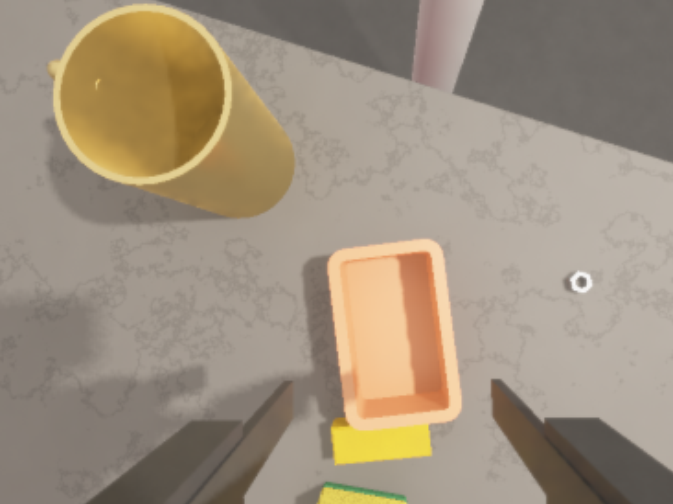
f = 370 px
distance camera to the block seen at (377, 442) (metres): 0.24
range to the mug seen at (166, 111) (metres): 0.25
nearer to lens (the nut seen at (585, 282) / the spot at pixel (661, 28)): nut seen at (585, 282)
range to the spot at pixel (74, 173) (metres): 0.30
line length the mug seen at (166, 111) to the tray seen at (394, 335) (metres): 0.20
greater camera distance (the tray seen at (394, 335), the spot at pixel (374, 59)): spot at pixel (374, 59)
